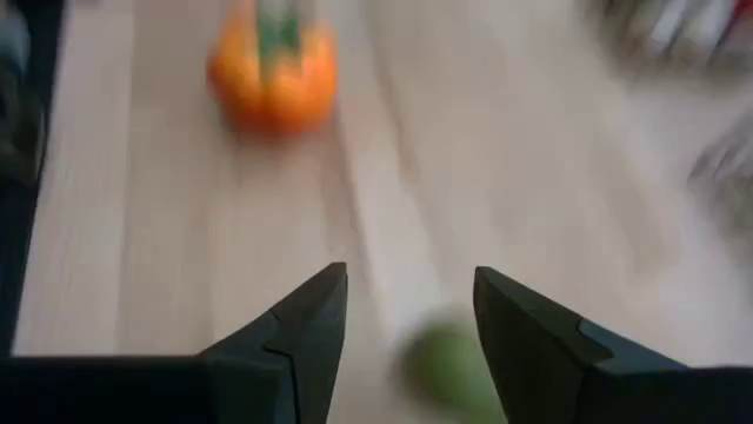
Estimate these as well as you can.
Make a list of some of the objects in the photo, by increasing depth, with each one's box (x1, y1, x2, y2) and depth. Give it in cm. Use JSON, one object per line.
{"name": "green round fruit", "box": [404, 322, 505, 423], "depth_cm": 18.4}
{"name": "orange bell pepper", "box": [208, 9, 336, 134], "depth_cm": 21.9}

